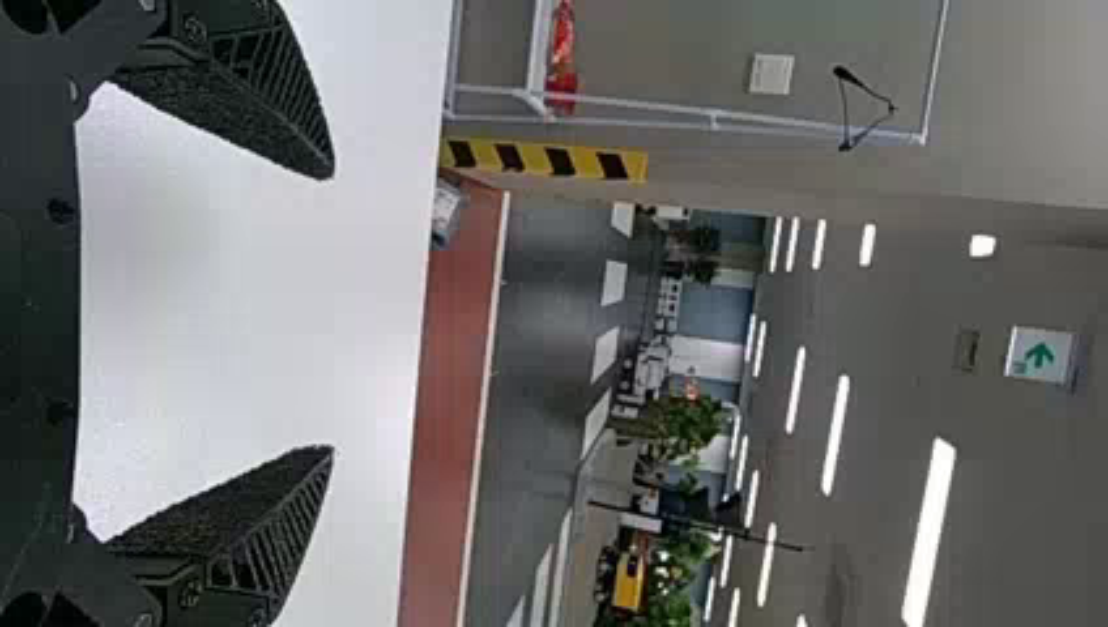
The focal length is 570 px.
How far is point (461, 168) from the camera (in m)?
2.18
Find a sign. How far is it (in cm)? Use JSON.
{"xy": [1041, 348], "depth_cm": 243.1}
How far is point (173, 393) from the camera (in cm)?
24.2
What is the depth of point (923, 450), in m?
3.80
